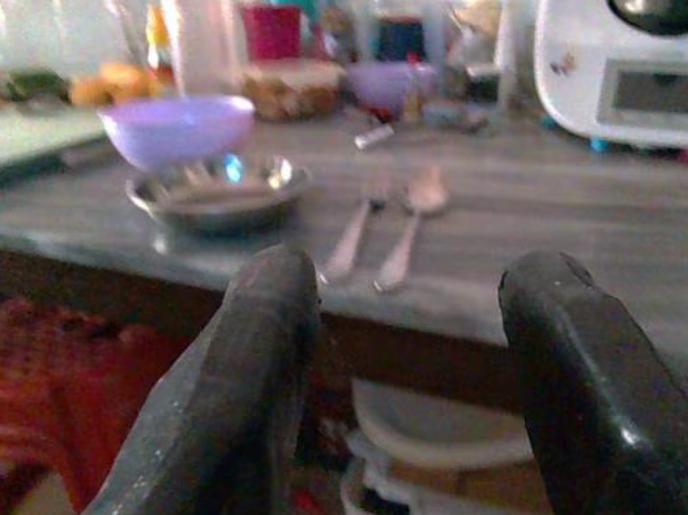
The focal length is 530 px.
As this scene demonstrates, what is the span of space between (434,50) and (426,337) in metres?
0.682

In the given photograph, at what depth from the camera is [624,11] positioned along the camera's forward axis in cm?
59.3

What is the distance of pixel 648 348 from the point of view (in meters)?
0.066

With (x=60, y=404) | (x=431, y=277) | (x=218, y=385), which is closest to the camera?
(x=218, y=385)

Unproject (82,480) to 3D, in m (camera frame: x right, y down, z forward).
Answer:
(-0.305, 0.261, 0.637)

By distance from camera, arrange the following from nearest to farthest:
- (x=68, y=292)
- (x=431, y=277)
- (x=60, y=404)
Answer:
(x=431, y=277), (x=68, y=292), (x=60, y=404)

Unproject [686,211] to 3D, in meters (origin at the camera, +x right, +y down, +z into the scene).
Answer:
(0.280, -0.037, 0.417)

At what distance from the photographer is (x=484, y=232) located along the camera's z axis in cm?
38.5

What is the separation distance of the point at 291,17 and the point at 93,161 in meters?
0.426

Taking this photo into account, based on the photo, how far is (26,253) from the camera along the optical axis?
1.318 feet

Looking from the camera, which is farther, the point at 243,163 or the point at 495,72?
the point at 495,72

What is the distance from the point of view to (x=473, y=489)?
68.5cm

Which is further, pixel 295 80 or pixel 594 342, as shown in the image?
pixel 295 80

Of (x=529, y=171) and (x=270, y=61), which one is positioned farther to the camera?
(x=270, y=61)

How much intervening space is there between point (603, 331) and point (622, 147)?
1.976ft

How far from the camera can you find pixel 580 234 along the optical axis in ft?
1.244

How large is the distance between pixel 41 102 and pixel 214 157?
486 millimetres

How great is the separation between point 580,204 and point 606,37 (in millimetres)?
286

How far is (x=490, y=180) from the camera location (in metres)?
0.490

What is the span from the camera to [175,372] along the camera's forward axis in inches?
2.56

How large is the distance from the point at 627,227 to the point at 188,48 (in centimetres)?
53.4

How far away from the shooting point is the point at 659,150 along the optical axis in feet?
1.870

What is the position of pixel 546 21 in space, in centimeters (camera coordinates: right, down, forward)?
(24.5, -28.6, 62.0)
